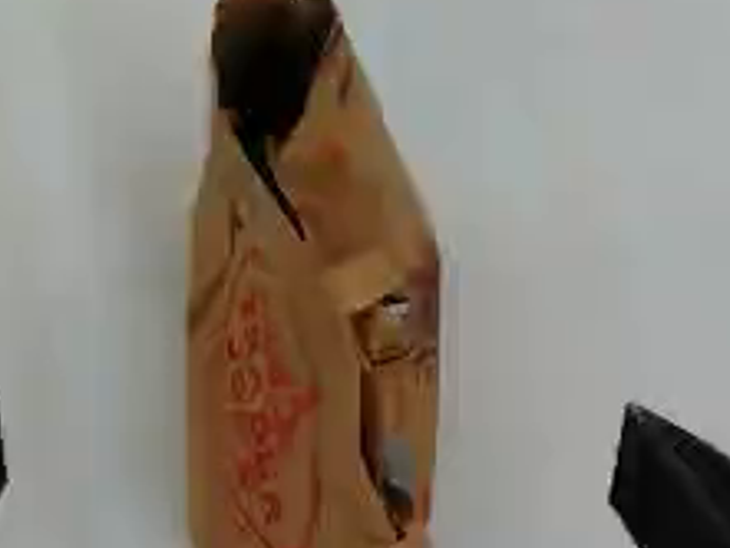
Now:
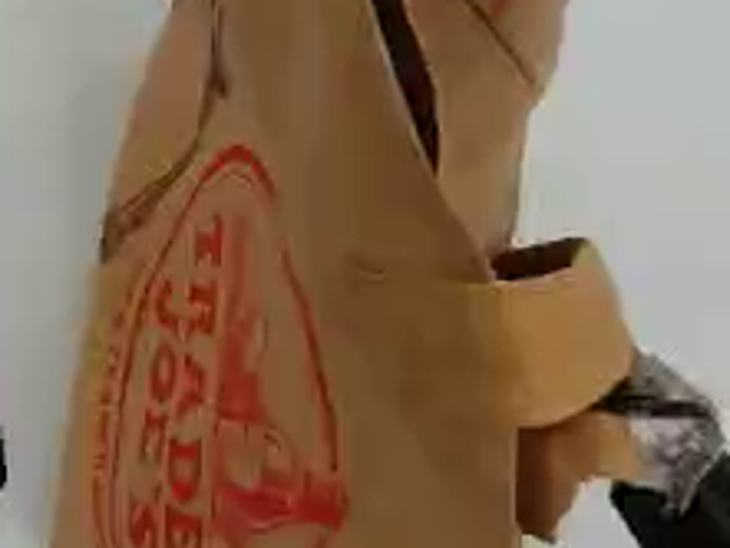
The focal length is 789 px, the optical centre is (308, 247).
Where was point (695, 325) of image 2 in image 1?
[590, 308]
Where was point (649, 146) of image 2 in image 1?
[527, 197]
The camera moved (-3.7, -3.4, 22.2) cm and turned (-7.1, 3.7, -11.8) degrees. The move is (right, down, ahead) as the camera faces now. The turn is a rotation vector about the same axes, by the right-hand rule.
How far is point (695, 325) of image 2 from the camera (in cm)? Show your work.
Match in image 1: (590, 308)
Lens distortion: small
Without the rotation = (590, 308) rotated by (7.1, -3.7, 11.8) degrees = (525, 260)
Parallax in x = 525 - 695 = -170 px
Pixels from centre = 525 - 308 = 217 px
Depth = (focal length * move right - pixels from centre * move ahead) / parallax = (789 * (-3.7) - 217 * 22.2) / (-170) = (-2919.3 - 4817.4) / (-170) = -7736.7 / (-170) = 45.5 cm
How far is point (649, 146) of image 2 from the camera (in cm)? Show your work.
Match in image 1: (527, 197)
Lens distortion: small
Without the rotation = (527, 197) rotated by (7.1, -3.7, 11.8) degrees = (491, 141)
Parallax in x = 491 - 649 = -158 px
Pixels from centre = 491 - 308 = 183 px
Depth = (focal length * move right - pixels from centre * move ahead) / parallax = (789 * (-3.7) - 183 * 22.2) / (-158) = (-2919.3 - 4062.6) / (-158) = -6981.9 / (-158) = 44.2 cm
